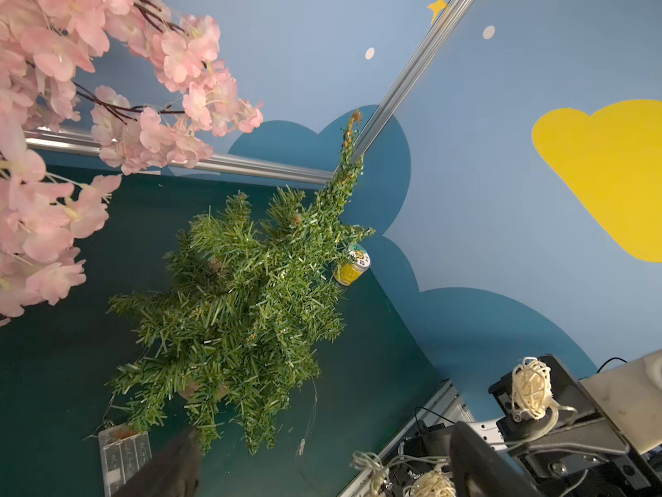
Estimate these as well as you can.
Given the spot at pixel x=650, y=244 and the spot at pixel x=248, y=340, return the one farther from the camera.
1: the spot at pixel x=248, y=340 2: the spot at pixel x=650, y=244
Answer:
2
What's the z-distance of the spot at pixel x=98, y=366 from the camera?
1: 649 mm 2: 217 mm 3: 375 mm 4: 125 mm
Answer:
3
how far the spot at pixel x=98, y=366 from the spot at pixel x=248, y=340
1: 613 mm 2: 162 mm 3: 83 mm 4: 315 mm
Answer:
4
